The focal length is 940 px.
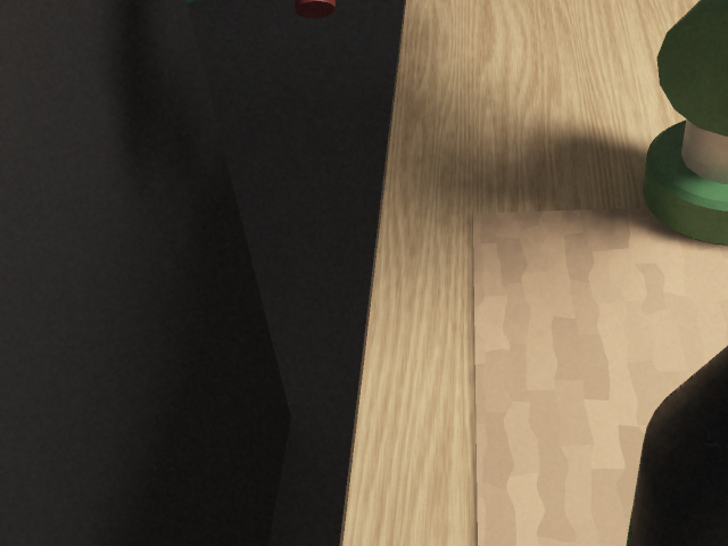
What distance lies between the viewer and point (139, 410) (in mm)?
957

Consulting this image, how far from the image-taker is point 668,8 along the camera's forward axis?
832mm

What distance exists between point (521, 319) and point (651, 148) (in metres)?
0.158

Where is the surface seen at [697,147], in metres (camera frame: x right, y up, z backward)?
(0.210, 0.079, -0.590)

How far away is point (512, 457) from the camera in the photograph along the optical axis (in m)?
0.500

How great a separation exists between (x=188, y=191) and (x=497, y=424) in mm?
692

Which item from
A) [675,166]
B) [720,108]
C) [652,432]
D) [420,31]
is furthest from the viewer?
[420,31]

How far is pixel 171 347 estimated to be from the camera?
1054 millimetres

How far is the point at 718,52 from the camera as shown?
525 mm

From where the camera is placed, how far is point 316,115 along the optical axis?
2.373m

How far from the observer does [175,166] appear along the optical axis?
1.079 meters

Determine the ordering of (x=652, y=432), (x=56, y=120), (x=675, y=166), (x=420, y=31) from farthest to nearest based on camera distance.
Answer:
(x=420, y=31), (x=56, y=120), (x=675, y=166), (x=652, y=432)

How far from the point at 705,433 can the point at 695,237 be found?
38.2cm

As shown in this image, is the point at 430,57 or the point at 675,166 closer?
the point at 675,166

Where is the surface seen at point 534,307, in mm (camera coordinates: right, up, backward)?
(105, -21, -579)

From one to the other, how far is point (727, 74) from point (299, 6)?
0.312 metres

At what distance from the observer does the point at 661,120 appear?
71.2cm

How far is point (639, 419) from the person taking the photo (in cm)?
51.0

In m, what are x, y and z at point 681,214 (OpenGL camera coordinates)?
(0.203, 0.037, -0.598)

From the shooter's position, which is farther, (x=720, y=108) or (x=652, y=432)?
(x=720, y=108)

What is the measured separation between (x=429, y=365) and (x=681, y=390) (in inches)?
11.55

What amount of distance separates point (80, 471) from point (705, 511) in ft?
2.207

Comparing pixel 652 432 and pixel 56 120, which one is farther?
pixel 56 120
